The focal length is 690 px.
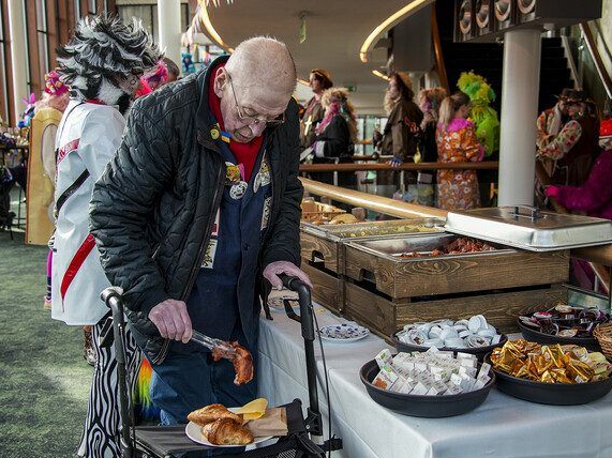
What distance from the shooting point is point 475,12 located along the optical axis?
6331 mm

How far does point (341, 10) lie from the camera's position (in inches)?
317

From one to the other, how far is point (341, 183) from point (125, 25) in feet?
12.8

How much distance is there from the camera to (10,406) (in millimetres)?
3314

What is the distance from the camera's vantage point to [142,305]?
166 cm

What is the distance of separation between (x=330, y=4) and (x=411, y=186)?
2550 mm

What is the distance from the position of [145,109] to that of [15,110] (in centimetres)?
1706

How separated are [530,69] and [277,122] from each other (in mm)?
4880

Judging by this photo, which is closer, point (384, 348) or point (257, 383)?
point (384, 348)

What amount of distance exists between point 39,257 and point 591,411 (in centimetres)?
695

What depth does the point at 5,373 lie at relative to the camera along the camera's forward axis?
378 centimetres

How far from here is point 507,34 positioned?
610cm

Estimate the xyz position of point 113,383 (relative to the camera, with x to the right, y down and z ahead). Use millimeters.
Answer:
(-696, 559, 2494)

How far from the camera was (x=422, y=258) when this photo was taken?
5.95ft

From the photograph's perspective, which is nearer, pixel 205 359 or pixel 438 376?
pixel 438 376

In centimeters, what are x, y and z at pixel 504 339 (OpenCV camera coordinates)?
(48, 27, 167)

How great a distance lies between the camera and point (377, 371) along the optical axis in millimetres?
1539

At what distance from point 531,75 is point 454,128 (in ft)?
2.60

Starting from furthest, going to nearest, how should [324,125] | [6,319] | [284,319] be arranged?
[324,125] → [6,319] → [284,319]

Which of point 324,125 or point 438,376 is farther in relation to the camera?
point 324,125

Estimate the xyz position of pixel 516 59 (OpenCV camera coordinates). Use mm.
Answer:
(1842, -1489, 6073)

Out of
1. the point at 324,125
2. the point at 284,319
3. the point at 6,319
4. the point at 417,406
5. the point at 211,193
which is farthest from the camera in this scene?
the point at 324,125

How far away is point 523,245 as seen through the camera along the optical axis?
192 cm
